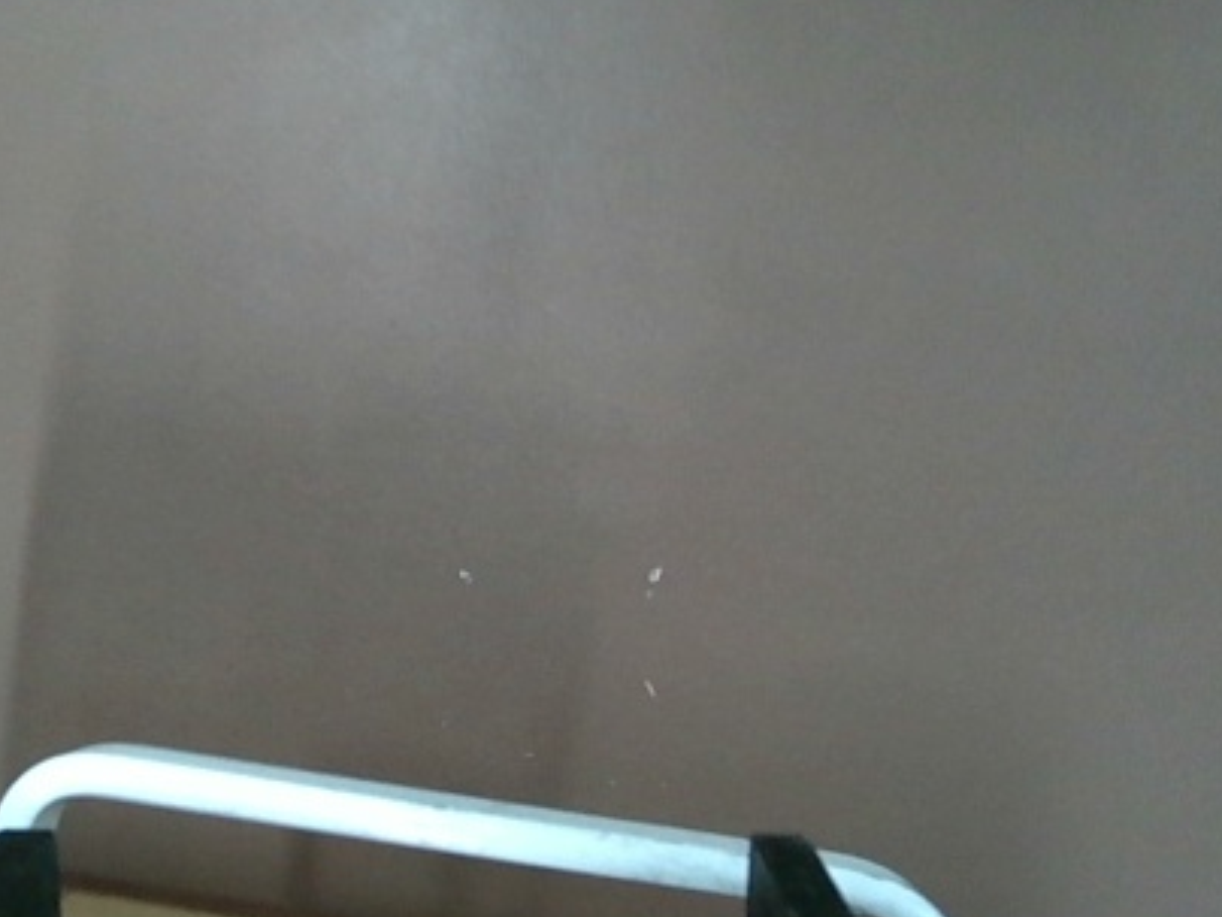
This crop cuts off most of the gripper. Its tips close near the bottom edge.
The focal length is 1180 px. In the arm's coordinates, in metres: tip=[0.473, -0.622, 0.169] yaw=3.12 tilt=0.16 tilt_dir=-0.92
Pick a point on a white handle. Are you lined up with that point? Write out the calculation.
White handle: at (443, 821)
Spot straight below the gripper: (502, 687)
Offset right in the picture ≈ -0.004 m
Offset up in the picture ≈ -0.009 m
Picture right, in the arm's axes = (cos(yaw), sin(yaw)) = (cos(3.12), sin(3.12)) = (-1.000, 0.022)
Picture up, in the arm's axes = (-sin(yaw), cos(yaw)) = (-0.022, -1.000)
Move = offset right · picture right + offset up · picture up = -0.004 · (-1.000, 0.022) + (-0.009) · (-0.022, -1.000) = (0.004, 0.009) m
New position = tip + move = (0.473, -0.622) + (0.004, 0.009) = (0.477, -0.613) m
Length of the move = √(0.004² + 0.009²) = 0.010 m
Lined up (within 0.02 m)? 0.010 < 0.02, so yes
